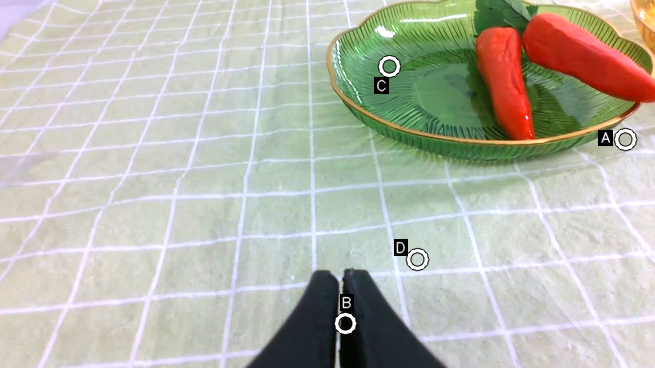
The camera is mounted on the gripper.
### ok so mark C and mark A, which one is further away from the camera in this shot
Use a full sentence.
From the camera's viewpoint, the farther of mark C and mark A is mark C.

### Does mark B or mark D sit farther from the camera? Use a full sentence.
Comparing mark D and mark B, the more distant object is mark D.

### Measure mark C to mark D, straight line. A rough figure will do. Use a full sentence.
Going straight from mark C to mark D covers 226 millimeters.

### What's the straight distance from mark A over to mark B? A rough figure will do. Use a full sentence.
Mark A and mark B are 325 millimeters apart.

